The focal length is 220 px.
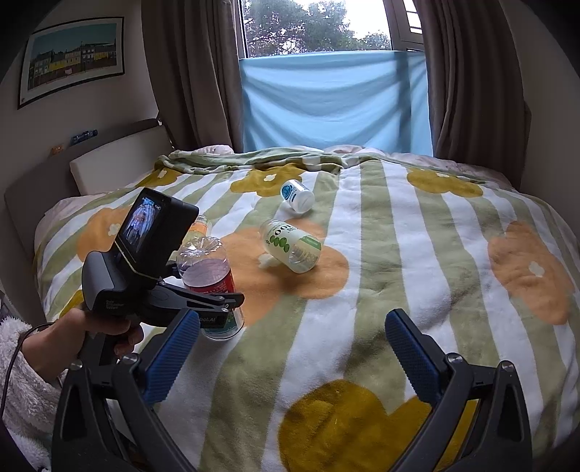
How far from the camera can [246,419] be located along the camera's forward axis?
0.18 m

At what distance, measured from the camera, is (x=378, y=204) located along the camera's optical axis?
492 millimetres

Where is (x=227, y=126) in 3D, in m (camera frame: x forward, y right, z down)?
(1.094, -0.348, -0.684)

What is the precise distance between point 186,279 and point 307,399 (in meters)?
0.18

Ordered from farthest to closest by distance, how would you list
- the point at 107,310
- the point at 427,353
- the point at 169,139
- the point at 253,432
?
the point at 169,139 > the point at 253,432 > the point at 107,310 > the point at 427,353

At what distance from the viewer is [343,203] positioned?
528 mm

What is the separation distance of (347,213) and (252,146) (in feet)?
3.35

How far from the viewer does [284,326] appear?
0.27m

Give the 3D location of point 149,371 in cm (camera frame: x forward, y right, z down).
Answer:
(6.2, -5.2, 4.6)

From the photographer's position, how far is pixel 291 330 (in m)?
0.26

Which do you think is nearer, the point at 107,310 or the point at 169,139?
the point at 107,310

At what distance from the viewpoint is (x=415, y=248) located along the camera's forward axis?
36.6 cm

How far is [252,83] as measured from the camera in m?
1.02

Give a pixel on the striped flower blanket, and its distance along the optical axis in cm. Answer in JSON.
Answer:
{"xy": [417, 260], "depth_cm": 34.1}

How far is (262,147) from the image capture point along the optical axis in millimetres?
1266

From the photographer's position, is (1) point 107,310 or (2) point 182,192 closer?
(1) point 107,310

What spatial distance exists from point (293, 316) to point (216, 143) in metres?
1.14

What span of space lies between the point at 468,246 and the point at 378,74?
3.419ft
